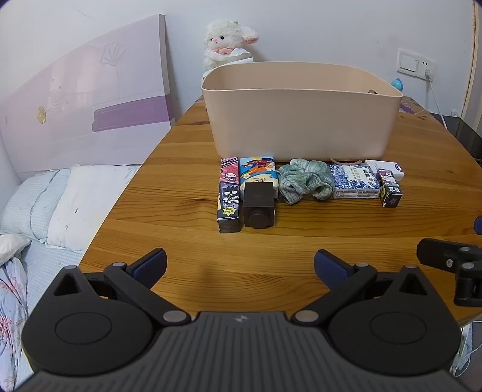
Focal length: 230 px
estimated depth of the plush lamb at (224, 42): 52.3 centimeters
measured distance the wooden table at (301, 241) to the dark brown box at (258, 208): 5.9 centimeters
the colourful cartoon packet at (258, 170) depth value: 28.8 centimeters
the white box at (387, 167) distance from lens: 28.7 centimeters
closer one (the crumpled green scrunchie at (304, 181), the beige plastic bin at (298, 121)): The crumpled green scrunchie
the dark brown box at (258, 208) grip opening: 3.3 centimeters
